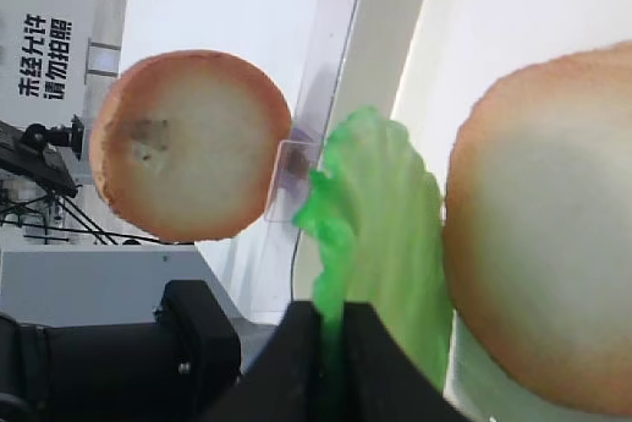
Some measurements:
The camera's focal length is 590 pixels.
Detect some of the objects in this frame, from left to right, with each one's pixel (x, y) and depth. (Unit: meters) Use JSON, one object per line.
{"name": "brown bread bun", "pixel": [183, 146], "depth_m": 0.276}
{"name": "clear plastic piece", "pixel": [290, 185], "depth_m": 0.294}

